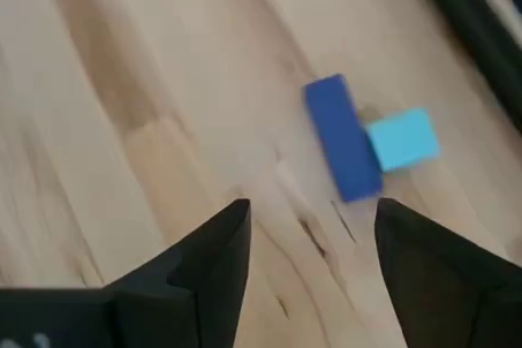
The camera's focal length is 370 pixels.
**Question:** Which half of the frame is the better place to drop a tool that must not touch the blue bar, left or right?
a) right b) left
**Answer:** b

**Question:** If the picture stays fixed, which way must the frame move to put the blue bar in the centre, left or right?
a) left b) right
**Answer:** b

**Question:** Say someone nudges the cyan cube at column 402, row 138 straight toward the middle of the picture. Would it slide left or right?
a) left b) right
**Answer:** a

